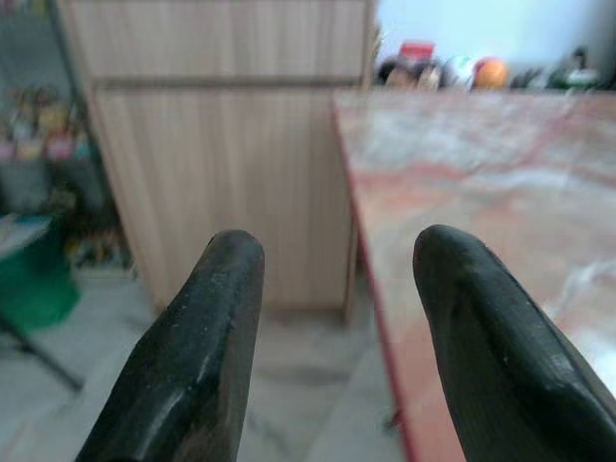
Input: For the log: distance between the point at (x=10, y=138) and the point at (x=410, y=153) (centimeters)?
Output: 128.2
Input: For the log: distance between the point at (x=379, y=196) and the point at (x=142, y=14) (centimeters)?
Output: 65.8
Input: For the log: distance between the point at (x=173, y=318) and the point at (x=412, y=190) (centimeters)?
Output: 34.4
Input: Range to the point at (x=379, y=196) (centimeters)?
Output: 37.2
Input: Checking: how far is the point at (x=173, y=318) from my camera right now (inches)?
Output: 2.6
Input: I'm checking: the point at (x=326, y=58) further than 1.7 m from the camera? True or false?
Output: False.
